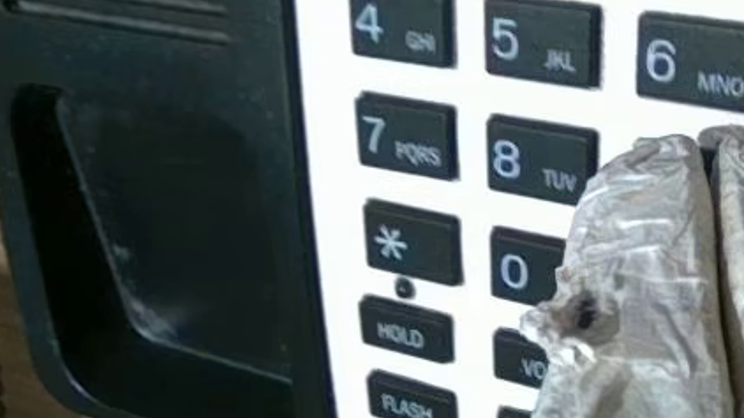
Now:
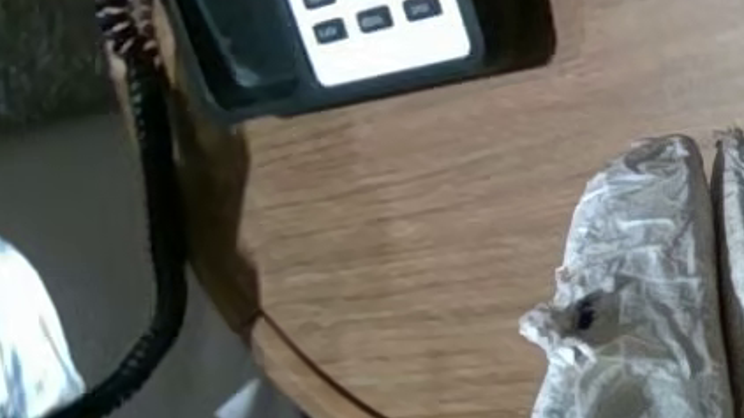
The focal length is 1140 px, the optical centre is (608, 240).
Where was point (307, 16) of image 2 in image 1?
[361, 353]
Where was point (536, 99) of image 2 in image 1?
out of view
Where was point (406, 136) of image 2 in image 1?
out of view
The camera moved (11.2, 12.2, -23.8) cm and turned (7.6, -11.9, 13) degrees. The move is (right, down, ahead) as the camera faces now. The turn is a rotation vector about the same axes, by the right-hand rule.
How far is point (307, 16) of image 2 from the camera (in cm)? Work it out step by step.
Match in image 1: (361, 353)
Lens distortion: small
Without the rotation = (361, 353) rotated by (-7.6, 11.9, -13) degrees = (646, 531)
Parallax in y = 531 - 16 = 515 px
Pixels from centre = 531 - 240 = 291 px
Depth = (focal length * move down - pixels from centre * move ahead) / parallax = (1140 * 12.2 - 291 * (-23.8)) / 515 = (13908 - (-6925.8)) / 515 = 20833.8 / 515 = 40.5 cm
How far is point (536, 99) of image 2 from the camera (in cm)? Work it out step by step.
Match in image 1: out of view, so can't triangulate
Depth by eye: about 39.8 cm
